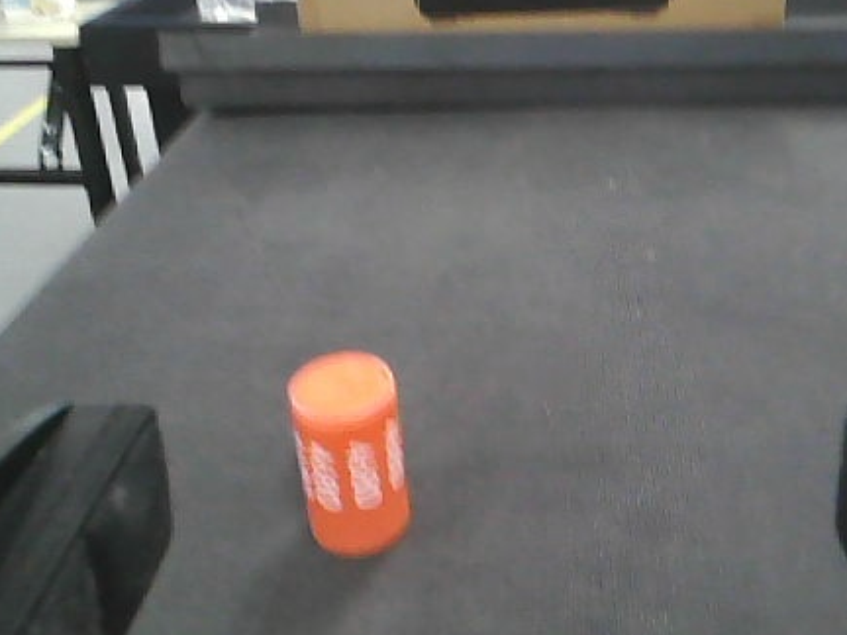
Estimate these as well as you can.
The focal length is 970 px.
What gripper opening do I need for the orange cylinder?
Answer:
46 millimeters or so.
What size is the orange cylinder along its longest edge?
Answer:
Approximately 92 millimeters.
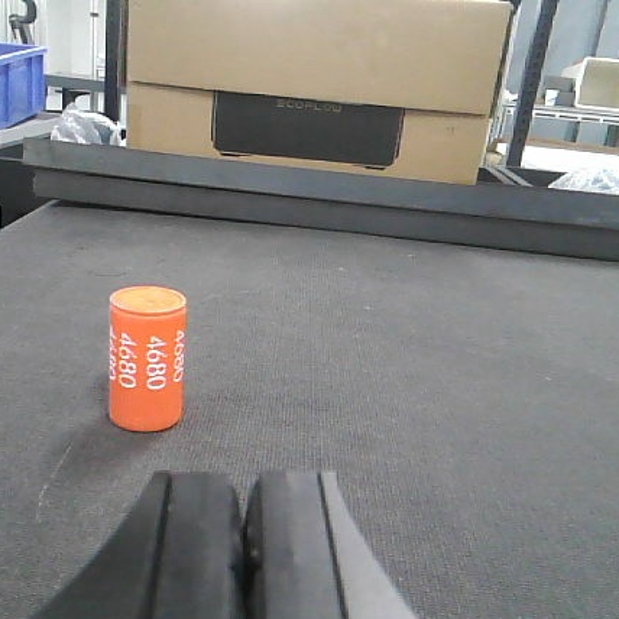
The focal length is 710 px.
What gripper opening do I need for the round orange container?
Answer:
44 millimeters or so.
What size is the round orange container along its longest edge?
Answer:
Approximately 89 millimeters.
